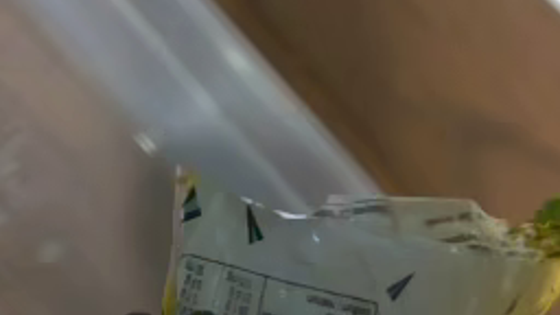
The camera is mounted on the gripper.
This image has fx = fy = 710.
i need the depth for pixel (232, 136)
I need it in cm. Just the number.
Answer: 23.9
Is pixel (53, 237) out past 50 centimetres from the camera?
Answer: no
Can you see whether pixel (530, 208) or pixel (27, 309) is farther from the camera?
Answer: pixel (530, 208)
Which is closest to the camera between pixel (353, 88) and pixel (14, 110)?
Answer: pixel (14, 110)
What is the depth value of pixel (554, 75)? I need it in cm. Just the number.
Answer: 38.4
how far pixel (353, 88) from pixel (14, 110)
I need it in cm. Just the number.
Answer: 15.3
